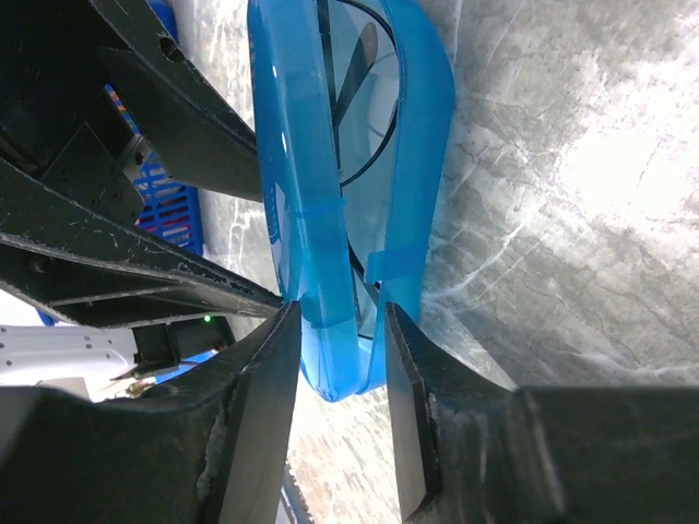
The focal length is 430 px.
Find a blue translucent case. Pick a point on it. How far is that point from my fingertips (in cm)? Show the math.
Where the fingertips would meet: at (342, 312), depth ≈ 14.9 cm
Blue translucent case: at (353, 81), depth ≈ 12.4 cm
Ahead = object depth − fingertip depth = 12.4 − 14.9 = -2.5 cm
Right of the fingertips ≈ 0.4 cm
Down from the fingertips ≈ -7.0 cm
Distance = √(ahead² + right² + down²) = √((-2.5)² + 0.4² + (-7.0)²) = 7.4 cm
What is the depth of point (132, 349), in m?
0.538
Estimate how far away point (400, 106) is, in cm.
11.7
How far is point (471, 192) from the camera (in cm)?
12.9
